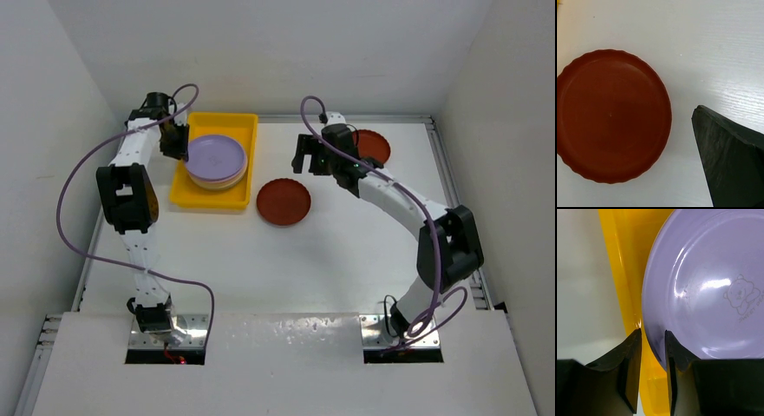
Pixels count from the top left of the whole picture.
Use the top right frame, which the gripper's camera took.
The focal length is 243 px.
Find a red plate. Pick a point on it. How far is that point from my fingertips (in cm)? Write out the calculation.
Where the fingertips would meet: pixel (621, 110), depth ≈ 14.9 cm
Red plate: pixel (609, 115), depth ≈ 32.8 cm
Forward = object depth − fingertip depth = 32.8 − 14.9 = 17.9 cm
Right of the fingertips ≈ -2.0 cm
Down from the fingertips ≈ 3.3 cm
Straight-line distance = √(forward² + right² + down²) = √(17.9² + (-2.0)² + 3.3²) = 18.3 cm
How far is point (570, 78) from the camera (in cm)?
34.6
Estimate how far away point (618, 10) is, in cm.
33.9
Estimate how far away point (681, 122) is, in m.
0.302
